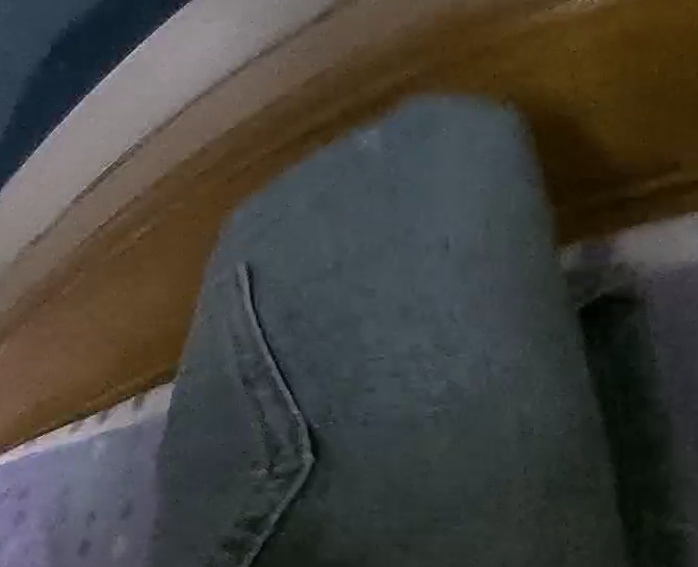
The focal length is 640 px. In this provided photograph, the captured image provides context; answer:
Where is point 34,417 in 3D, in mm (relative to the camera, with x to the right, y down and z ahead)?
(-286, 102, 515)

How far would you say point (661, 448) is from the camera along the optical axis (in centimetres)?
17.1

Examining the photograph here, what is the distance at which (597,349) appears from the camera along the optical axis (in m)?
0.207

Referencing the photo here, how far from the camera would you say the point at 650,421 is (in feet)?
0.586

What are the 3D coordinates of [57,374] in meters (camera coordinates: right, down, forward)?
(-0.231, 0.059, 0.463)

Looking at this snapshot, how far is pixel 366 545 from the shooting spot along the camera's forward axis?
13.2 cm

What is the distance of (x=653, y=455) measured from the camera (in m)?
0.171

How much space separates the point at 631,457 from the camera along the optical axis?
0.575 ft

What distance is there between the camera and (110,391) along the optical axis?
44.5 cm

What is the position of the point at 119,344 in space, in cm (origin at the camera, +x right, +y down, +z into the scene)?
(-15.7, 3.5, 41.3)

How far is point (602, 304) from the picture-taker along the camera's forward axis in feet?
0.716

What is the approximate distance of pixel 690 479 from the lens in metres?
0.160
